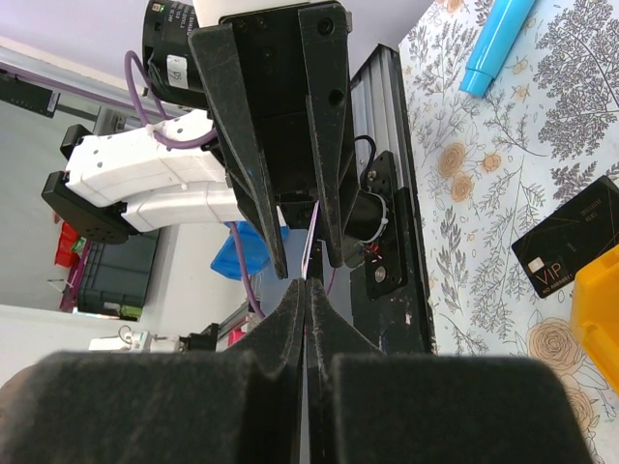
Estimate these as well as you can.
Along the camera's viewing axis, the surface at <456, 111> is 423 millimetres out.
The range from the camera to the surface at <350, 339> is 86 millimetres.
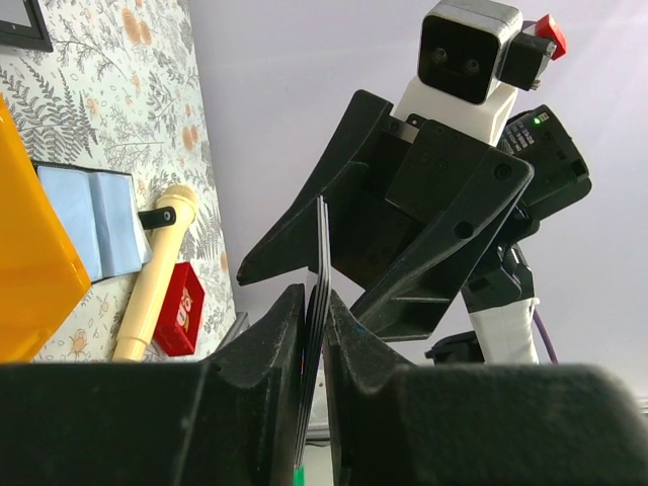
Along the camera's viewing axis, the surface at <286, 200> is 812 millimetres out.
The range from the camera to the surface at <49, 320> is 230 millimetres.
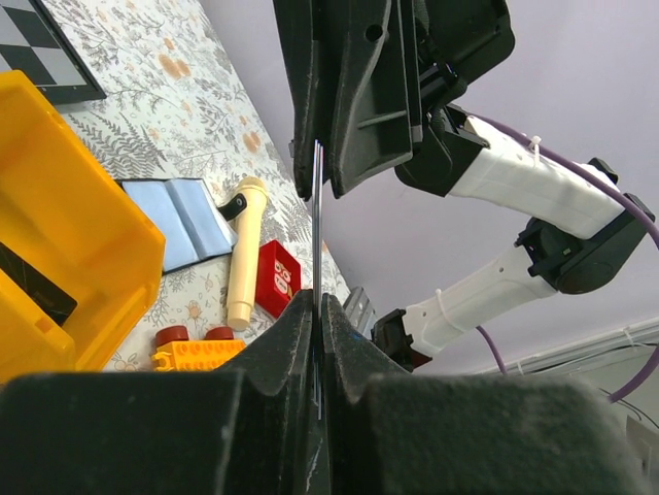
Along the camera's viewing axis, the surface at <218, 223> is 503 millimetres out.
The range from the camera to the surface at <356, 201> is 864 millimetres.
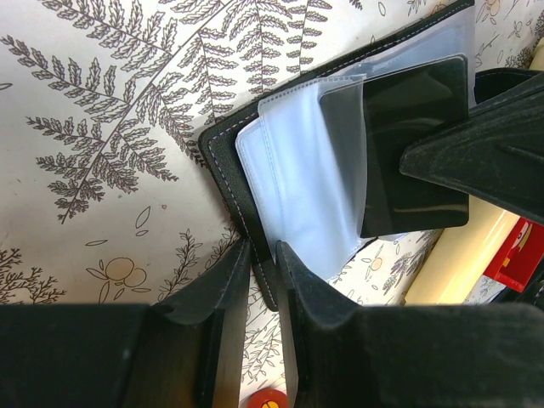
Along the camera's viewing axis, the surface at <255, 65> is 124 millimetres out.
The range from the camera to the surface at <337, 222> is 165 millimetres.
